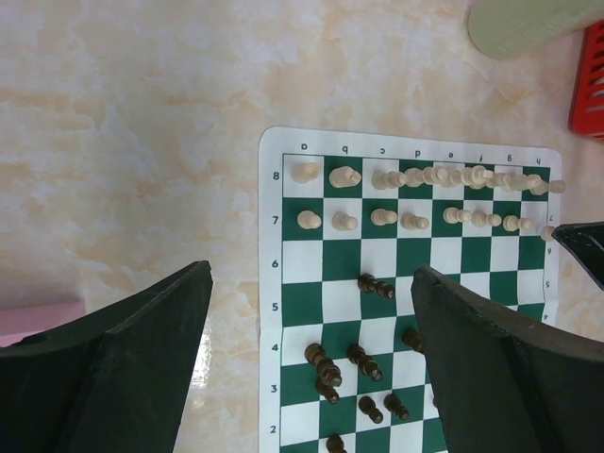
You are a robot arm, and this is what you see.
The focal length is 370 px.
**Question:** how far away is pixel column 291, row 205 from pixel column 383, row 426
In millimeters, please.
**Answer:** roughly 233 millimetres

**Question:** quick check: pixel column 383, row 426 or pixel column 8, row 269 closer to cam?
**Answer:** pixel column 8, row 269

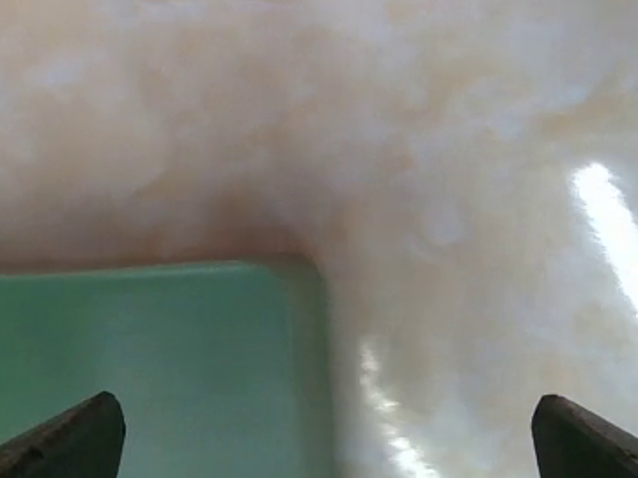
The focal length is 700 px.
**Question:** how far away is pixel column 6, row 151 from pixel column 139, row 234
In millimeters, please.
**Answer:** roughly 62 millimetres

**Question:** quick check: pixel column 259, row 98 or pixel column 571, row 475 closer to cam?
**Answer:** pixel column 571, row 475

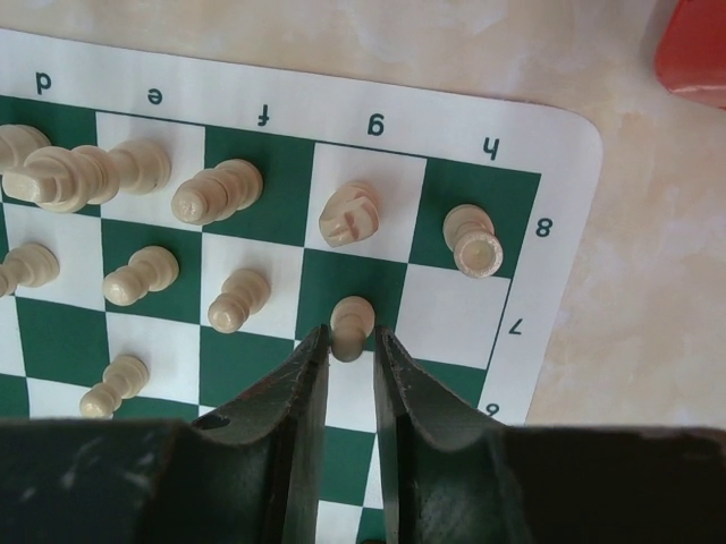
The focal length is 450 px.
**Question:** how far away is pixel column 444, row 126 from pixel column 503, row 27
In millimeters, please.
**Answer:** roughly 33 millimetres

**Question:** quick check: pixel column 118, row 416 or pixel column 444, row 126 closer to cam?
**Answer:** pixel column 444, row 126

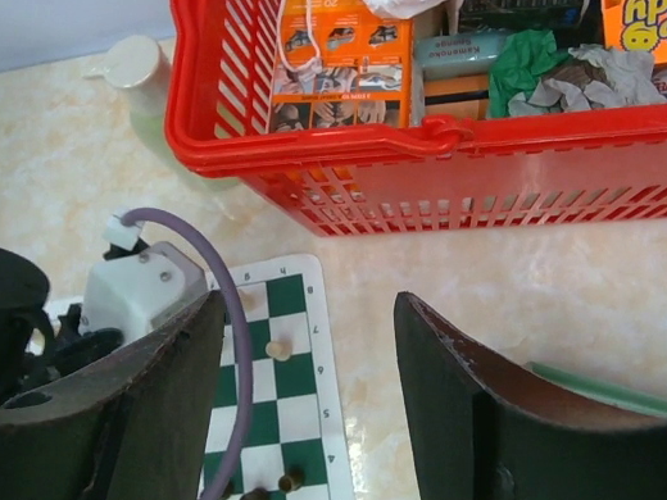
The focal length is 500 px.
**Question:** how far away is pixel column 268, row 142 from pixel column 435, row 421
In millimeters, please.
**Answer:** roughly 185 millimetres

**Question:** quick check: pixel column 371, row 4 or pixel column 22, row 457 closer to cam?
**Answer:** pixel column 22, row 457

